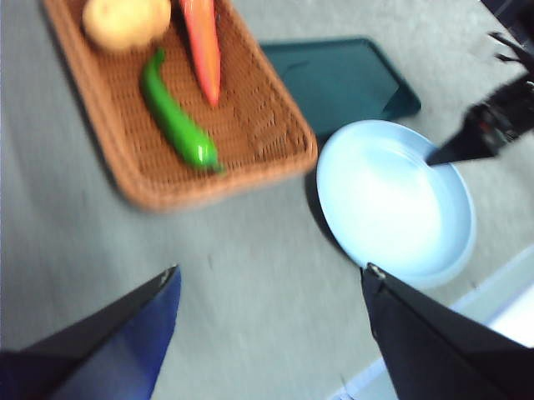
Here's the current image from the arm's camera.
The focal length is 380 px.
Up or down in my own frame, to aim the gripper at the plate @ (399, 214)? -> In the gripper's own frame, pointing straight at the plate @ (399, 214) requires the gripper to move down.
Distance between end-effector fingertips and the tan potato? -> Distance from the claw tips to the tan potato is estimated at 344 mm.
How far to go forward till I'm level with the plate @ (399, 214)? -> The forward distance from the fingertips along the tool axis to the plate is 318 mm.
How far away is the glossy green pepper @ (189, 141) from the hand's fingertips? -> The glossy green pepper lies roughly 250 mm from the fingertips.
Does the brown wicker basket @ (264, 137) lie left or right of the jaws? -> Relative to my fingers, the brown wicker basket is on my left.
